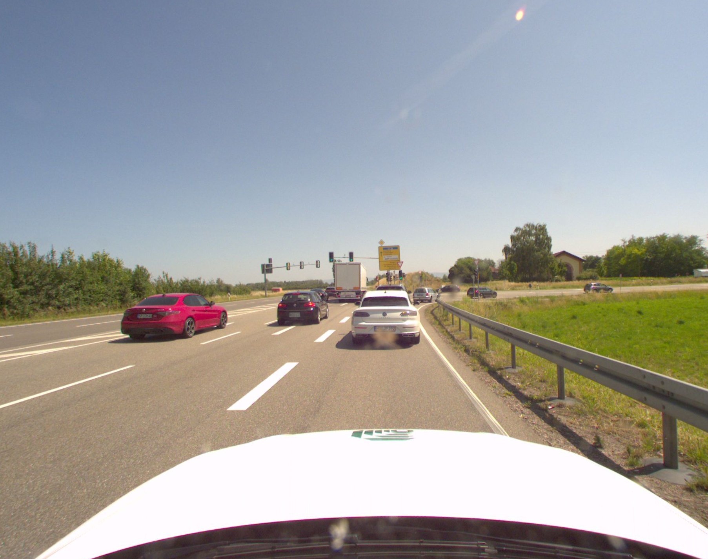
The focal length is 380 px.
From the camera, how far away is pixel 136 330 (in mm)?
11141

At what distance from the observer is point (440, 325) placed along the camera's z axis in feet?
48.2

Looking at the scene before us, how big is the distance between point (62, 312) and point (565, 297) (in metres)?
46.4

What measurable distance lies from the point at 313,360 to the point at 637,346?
681 inches

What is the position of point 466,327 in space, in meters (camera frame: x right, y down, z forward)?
(4.05, 1.71, 13.32)

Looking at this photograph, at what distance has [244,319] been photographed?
19989mm

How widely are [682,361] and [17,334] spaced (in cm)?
2566

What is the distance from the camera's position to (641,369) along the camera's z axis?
13.3 metres

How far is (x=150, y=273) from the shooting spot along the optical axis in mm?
36206

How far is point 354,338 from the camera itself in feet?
33.2

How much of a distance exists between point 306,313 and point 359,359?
24.9ft

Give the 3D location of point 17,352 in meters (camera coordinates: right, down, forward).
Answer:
(-8.94, 1.92, 10.72)

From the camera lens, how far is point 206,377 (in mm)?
6843

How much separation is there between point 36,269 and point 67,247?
4.93m

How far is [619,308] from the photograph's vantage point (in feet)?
112

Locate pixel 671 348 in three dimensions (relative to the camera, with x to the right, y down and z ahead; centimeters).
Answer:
(1426, 306, 1615)

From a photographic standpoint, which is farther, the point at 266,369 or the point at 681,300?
the point at 681,300

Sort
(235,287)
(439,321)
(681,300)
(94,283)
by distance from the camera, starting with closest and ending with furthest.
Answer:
1. (439,321)
2. (94,283)
3. (681,300)
4. (235,287)

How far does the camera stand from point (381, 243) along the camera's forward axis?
156 ft

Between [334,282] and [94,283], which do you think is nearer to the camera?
[94,283]

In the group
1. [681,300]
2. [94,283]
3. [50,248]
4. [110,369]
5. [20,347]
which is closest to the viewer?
[110,369]

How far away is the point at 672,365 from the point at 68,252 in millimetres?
36946

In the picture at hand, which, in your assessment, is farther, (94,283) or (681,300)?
(681,300)
